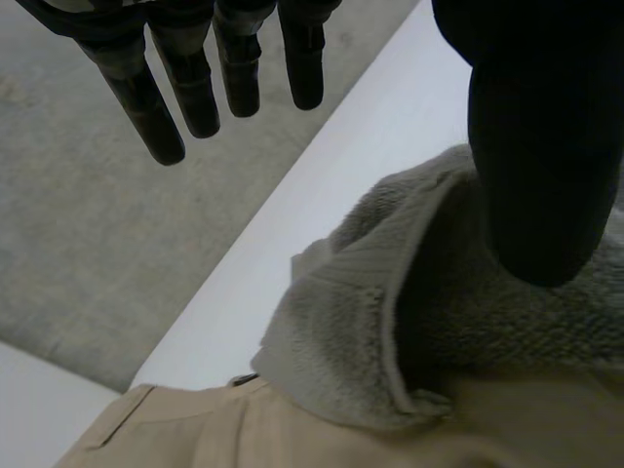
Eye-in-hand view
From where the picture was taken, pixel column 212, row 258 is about 71.0cm away.
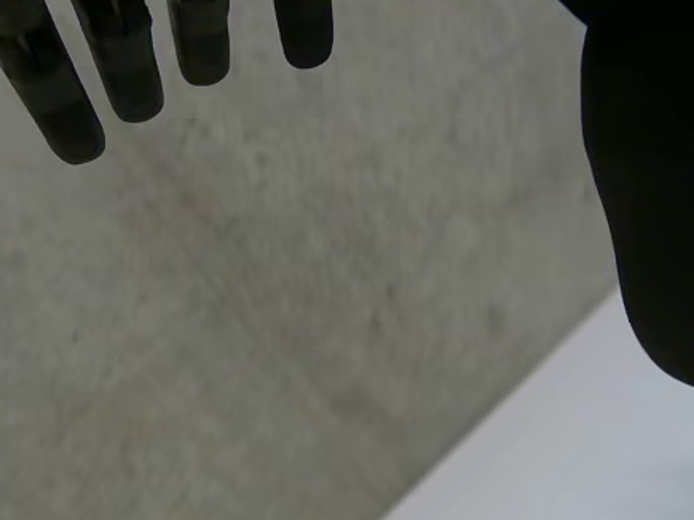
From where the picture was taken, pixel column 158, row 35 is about 63.5cm away.
